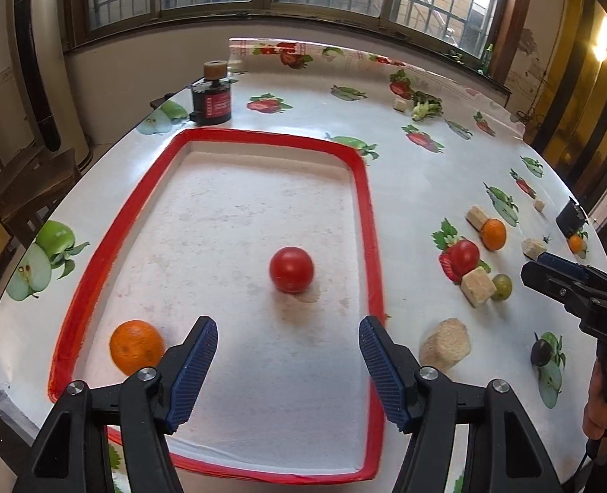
Operator: what depth is the surface at <252, 190> at
Measure in millimeters.
Robot: 255
Operator: The cork lid near <216, 70> vs the red tomato near <291, 269>: how much deeper into the scene is the first? Measure in millimeters.
Robot: 106
Operator: What's the spatial distance between the red tomato near <291, 269> and the red-rimmed white tray near <368, 227>? Measure in millimeters.
Robot: 79
Operator: Looking at this photo, what's the depth of the surface at <173, 224>? Measure in millimeters.
Robot: 216
